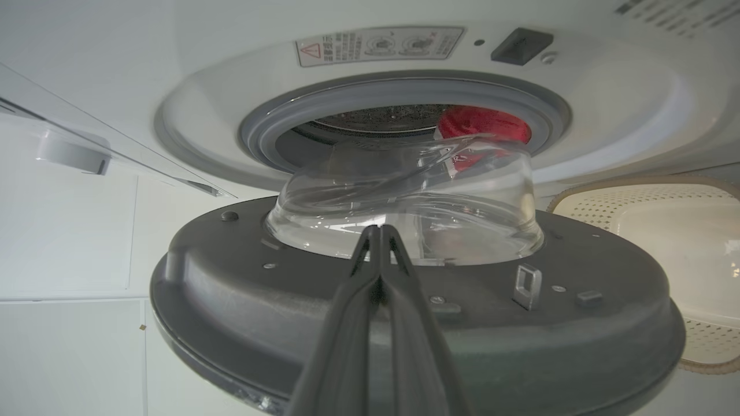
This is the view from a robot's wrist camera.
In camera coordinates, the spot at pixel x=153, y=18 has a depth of 0.095 m.
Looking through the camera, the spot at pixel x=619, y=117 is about 0.178 m away.
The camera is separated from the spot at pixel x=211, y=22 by 0.098 m.
